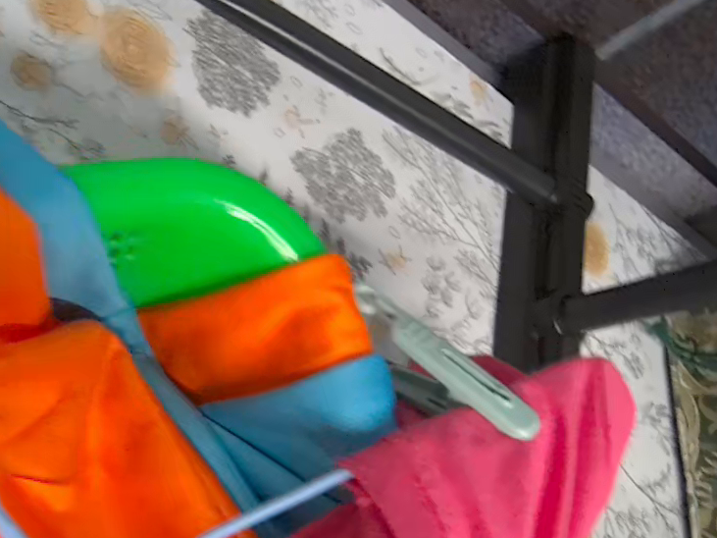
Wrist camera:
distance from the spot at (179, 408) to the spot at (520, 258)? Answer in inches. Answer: 11.4in.
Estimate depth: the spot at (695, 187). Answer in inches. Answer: 26.4in.
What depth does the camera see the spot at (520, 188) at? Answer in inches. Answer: 18.6in.
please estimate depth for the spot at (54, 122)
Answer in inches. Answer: 11.4in.
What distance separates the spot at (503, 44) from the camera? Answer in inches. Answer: 21.9in.
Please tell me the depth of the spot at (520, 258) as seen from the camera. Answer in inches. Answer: 18.7in.
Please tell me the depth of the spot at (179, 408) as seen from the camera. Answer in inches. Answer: 9.3in.
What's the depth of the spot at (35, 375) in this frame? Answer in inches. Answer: 7.0in.
